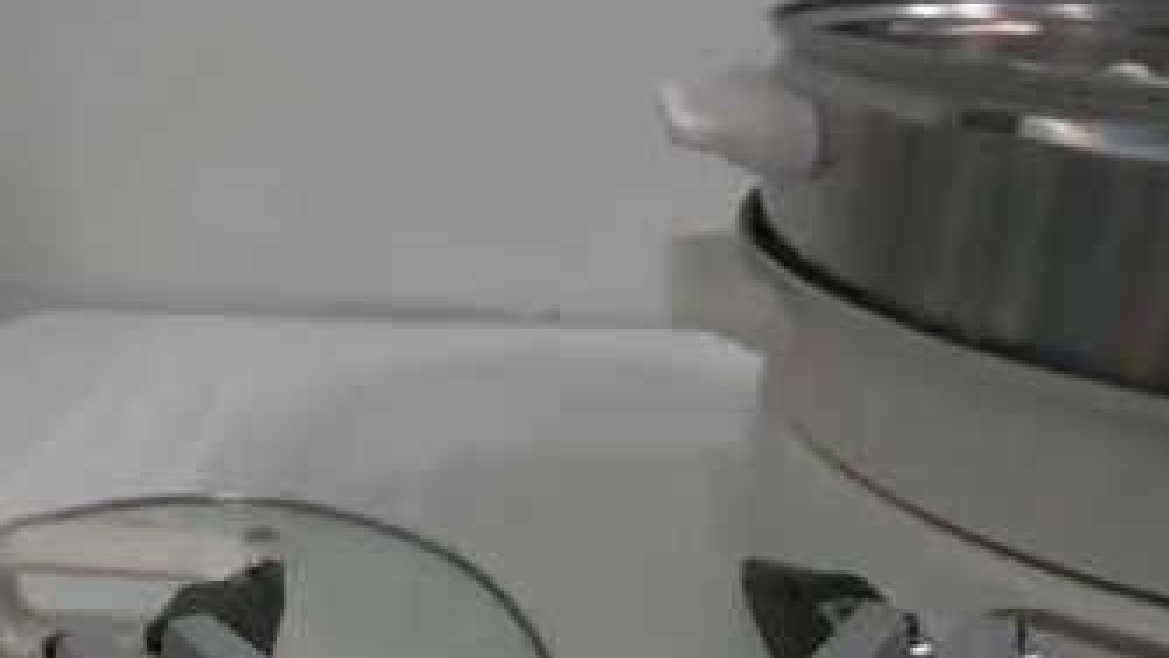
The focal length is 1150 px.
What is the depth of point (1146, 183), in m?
0.263
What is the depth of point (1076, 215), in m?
0.275
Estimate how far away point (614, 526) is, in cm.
50.0
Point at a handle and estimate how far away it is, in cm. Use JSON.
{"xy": [740, 120], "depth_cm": 35.4}
